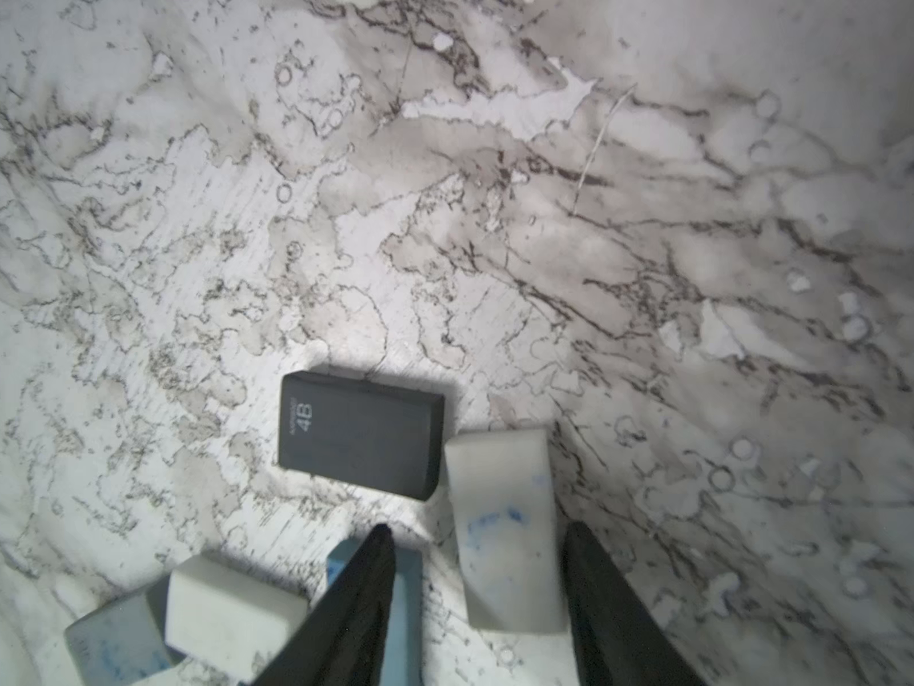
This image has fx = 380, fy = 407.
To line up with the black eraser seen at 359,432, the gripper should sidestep left.
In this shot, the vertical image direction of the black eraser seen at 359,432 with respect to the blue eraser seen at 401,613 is up.
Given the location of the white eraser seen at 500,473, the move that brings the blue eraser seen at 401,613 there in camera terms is 0.026 metres to the right, 0.038 metres up and 0.010 metres back.
